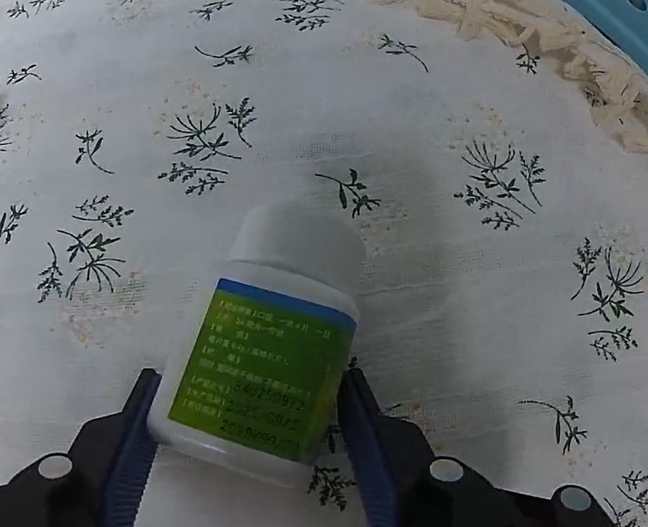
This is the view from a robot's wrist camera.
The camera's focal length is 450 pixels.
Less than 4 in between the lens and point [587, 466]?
no
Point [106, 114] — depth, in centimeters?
17.4 cm
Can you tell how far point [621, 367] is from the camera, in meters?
0.137 m
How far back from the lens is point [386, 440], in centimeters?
8.9 cm
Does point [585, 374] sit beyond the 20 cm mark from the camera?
no
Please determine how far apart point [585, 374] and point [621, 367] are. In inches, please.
0.7 in
